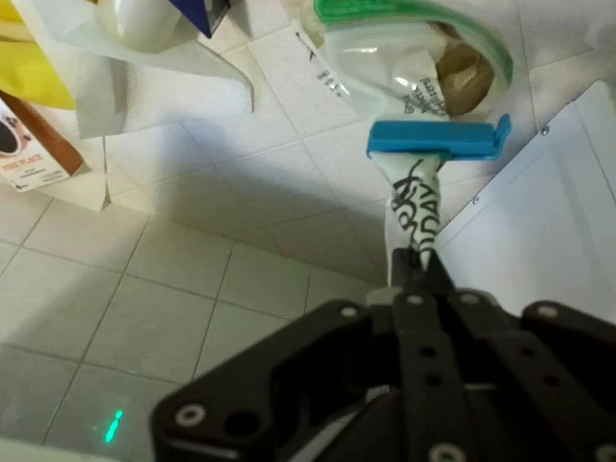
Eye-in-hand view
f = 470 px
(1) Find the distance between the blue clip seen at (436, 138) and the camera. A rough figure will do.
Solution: Around 17 cm.
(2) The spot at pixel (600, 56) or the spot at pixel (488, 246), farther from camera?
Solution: The spot at pixel (488, 246).
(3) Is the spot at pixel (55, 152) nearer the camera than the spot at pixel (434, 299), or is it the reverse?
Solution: The spot at pixel (434, 299).
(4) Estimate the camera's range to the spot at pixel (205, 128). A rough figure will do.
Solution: Around 49 cm.
